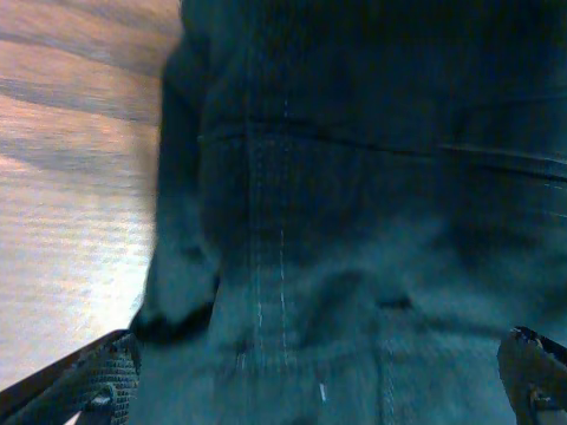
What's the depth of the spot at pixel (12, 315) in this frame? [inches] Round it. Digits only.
6
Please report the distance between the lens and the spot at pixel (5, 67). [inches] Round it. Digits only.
5
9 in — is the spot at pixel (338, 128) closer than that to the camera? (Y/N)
Y
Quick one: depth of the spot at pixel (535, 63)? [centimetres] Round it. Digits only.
12
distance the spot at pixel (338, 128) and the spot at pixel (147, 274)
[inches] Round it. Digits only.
3
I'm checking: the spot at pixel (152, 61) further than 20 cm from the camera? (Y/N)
N
